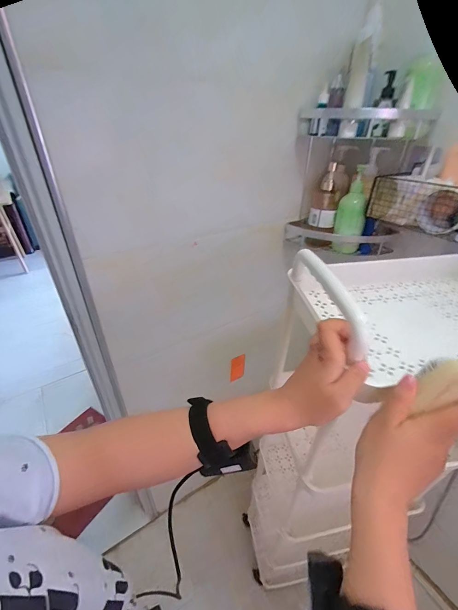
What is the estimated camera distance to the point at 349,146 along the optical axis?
762 mm

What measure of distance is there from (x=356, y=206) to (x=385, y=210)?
7.3cm

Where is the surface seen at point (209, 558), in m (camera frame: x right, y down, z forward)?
(-0.077, 1.001, 1.126)

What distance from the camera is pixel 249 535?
1149 millimetres

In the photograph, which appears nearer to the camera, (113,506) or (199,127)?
(199,127)

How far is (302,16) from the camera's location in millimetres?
503

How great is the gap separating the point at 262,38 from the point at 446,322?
541mm

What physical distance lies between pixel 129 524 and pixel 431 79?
165.0 centimetres

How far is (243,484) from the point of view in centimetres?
125.1

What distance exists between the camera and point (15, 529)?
218mm

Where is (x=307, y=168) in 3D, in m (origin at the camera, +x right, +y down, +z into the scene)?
(0.213, -0.372, 0.779)

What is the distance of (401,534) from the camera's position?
0.251 m

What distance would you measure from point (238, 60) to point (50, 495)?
0.606 metres

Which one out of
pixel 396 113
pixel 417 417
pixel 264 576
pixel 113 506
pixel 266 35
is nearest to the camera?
pixel 417 417

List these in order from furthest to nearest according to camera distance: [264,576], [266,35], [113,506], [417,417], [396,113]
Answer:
1. [113,506]
2. [264,576]
3. [396,113]
4. [266,35]
5. [417,417]

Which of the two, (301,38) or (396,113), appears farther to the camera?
(396,113)

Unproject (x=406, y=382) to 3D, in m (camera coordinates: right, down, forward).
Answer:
(0.177, 0.078, 0.285)

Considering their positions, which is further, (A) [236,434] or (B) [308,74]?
(B) [308,74]

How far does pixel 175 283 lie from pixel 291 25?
573 millimetres

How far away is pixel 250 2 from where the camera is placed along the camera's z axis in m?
0.381

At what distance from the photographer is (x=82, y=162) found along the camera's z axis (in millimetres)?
539

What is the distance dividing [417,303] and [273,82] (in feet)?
1.660

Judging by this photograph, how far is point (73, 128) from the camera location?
42.8 centimetres
